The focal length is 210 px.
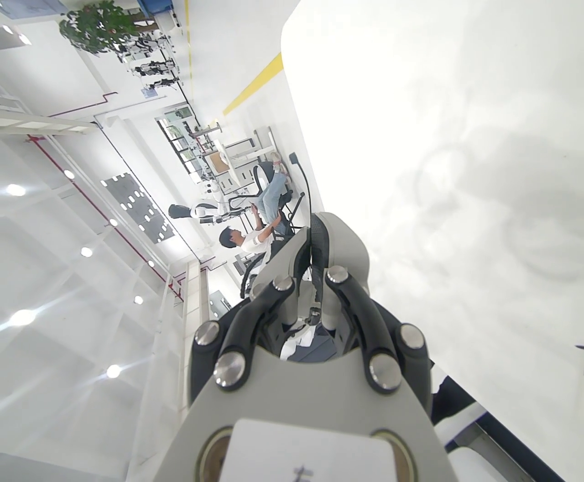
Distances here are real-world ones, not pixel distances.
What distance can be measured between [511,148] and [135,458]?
17.553ft

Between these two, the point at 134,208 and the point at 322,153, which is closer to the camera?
the point at 322,153

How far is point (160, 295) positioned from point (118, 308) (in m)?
1.210

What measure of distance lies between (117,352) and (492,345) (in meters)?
5.497

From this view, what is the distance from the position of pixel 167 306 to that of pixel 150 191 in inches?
120.44

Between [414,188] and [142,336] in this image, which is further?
[142,336]

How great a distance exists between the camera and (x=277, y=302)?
80 mm

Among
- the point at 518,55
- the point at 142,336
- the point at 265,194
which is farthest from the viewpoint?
the point at 142,336

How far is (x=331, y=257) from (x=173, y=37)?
5.787 m

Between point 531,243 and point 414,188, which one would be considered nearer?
point 531,243

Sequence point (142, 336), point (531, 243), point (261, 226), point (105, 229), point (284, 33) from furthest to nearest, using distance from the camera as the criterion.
1. point (105, 229)
2. point (142, 336)
3. point (261, 226)
4. point (284, 33)
5. point (531, 243)

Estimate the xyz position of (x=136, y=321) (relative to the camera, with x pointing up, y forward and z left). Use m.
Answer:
(-2.013, 4.259, 3.618)

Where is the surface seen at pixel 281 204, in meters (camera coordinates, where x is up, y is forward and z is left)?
(0.269, 2.617, 0.361)

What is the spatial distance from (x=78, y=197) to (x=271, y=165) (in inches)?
207.57

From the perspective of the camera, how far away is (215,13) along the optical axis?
7.411ft

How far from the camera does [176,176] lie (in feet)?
18.328

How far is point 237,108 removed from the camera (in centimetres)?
320.6

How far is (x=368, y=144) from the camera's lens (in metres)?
0.269

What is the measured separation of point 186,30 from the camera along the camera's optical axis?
11.691 ft

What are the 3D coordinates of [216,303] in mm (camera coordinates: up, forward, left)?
(-2338, 6037, 2760)

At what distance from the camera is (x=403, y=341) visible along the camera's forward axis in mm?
68

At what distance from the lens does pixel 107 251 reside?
459.7 centimetres

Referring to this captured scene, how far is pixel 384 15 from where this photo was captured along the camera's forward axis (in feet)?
0.590
